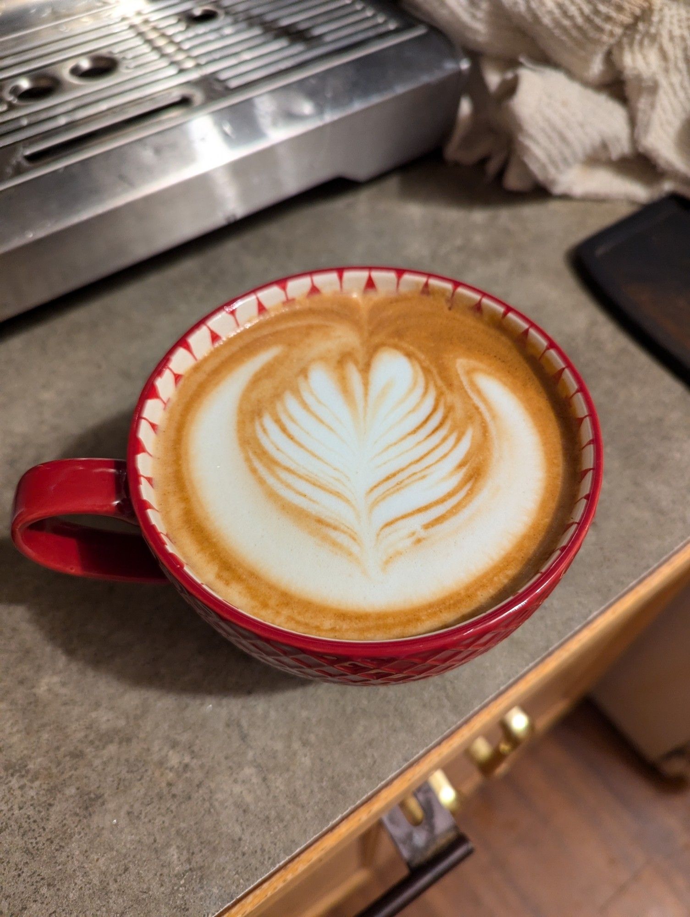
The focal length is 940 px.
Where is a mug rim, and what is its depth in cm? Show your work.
Position in the image: (369, 645)
Edges: (130, 484), (593, 517)
Size in the image = sqrt((593 - 130)^2 + (517 - 484)^2) = 464 px
True size ≈ 10.8 cm
Depth = focal length * true size / size in the image = 940 * 10.8 / 464 = 21.9 cm
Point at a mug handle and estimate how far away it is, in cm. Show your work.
Position in the image: (76, 537)
Edges: (23, 477), (166, 581)
Size in the image = sqrt((166 - 23)^2 + (581 - 477)^2) = 177 px
True size ≈ 4.5 cm
Depth = focal length * true size / size in the image = 940 * 4.5 / 177 = 23.9 cm
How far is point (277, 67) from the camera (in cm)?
34.5
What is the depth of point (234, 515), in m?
0.247
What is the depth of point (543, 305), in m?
0.357
